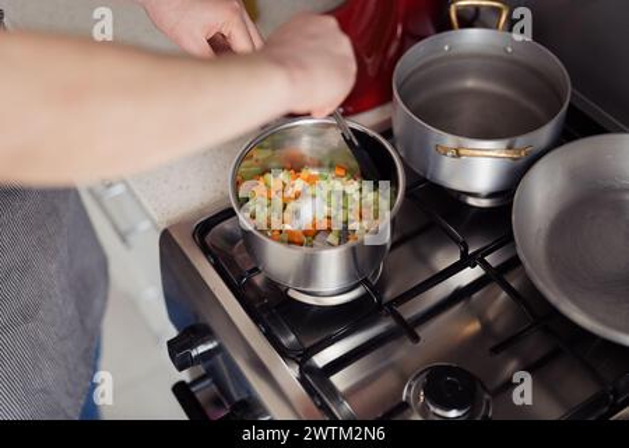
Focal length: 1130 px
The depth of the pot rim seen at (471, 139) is 1.26 meters.
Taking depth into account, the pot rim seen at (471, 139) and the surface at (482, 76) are 0.16 meters apart.
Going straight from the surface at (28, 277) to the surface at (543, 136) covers 0.71 meters.
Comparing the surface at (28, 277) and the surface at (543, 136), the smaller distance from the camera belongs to the surface at (543, 136).
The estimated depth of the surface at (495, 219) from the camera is 1.35 meters.
